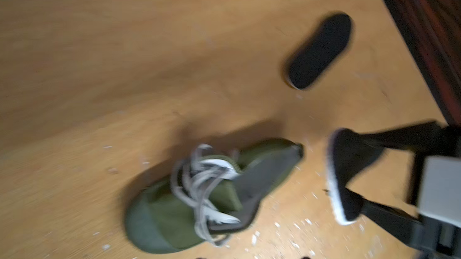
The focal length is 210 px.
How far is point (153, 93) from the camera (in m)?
0.325
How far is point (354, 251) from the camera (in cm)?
39.6
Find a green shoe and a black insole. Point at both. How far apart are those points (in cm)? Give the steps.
Green shoe: at (194, 206), depth ≈ 24.5 cm
Black insole: at (326, 44), depth ≈ 43.7 cm
Gap across the image ≈ 35.4 cm
Depth gap = 43.7 - 24.5 = 19.2 cm
Total distance = sqrt(gap across the image^2 + depth gap^2) = sqrt(35.4^2 + 19.2^2) = 40.3 cm
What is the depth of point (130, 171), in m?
0.298
